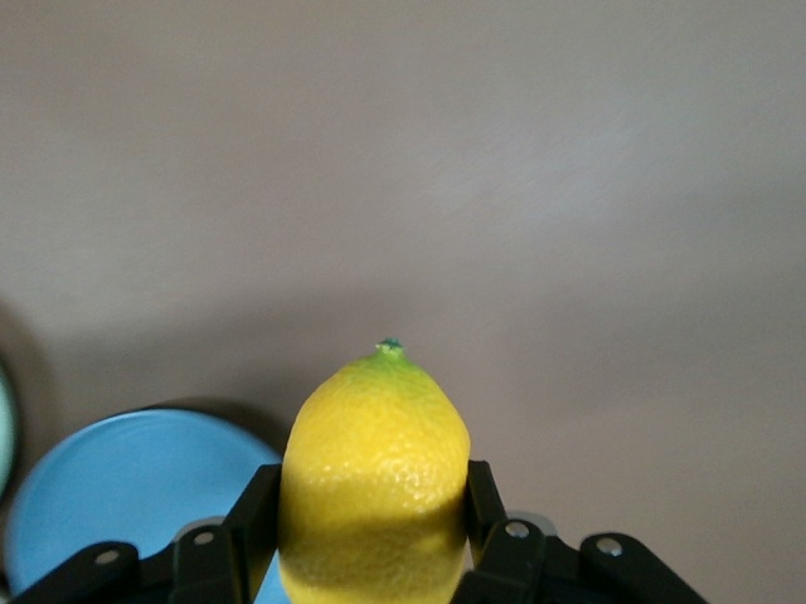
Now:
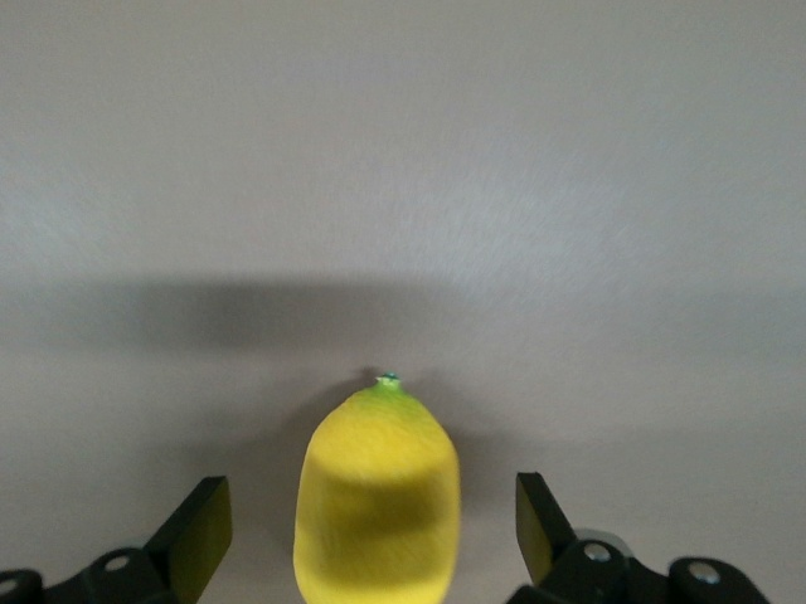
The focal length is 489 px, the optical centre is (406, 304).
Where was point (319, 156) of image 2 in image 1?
[612, 105]
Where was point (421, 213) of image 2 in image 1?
[678, 125]
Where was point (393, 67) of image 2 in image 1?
[646, 39]
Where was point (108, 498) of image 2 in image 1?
[524, 346]
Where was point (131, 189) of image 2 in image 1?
[504, 152]
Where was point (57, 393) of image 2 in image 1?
[482, 288]
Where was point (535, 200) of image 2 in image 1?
[745, 100]
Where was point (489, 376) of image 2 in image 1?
[736, 215]
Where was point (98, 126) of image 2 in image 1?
[478, 119]
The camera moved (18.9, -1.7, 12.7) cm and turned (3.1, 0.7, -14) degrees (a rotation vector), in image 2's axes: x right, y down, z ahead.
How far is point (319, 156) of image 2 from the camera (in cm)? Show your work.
In image 1: (612, 105)
Lens distortion: small
Corrected for the turn = (612, 105) rotated by (-3.1, -0.7, 14) degrees = (639, 189)
Parallax in x = 639 - 319 = 320 px
Pixels from centre = 639 - 406 = 233 px
Depth = (focal length * move right - pixels from centre * move ahead) / parallax = (489 * 18.9 - 233 * 12.7) / 320 = (9242.1 - 2959.1) / 320 = 6283 / 320 = 19.6 cm
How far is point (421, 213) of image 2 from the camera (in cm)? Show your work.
In image 1: (678, 125)
Lens distortion: small
Corrected for the turn = (678, 125) rotated by (-3.1, -0.7, 14) degrees = (698, 224)
Parallax in x = 698 - 421 = 277 px
Pixels from centre = 698 - 406 = 292 px
Depth = (focal length * move right - pixels from centre * move ahead) / parallax = (489 * 18.9 - 292 * 12.7) / 277 = (9242.1 - 3708.4) / 277 = 5533.7 / 277 = 20.0 cm
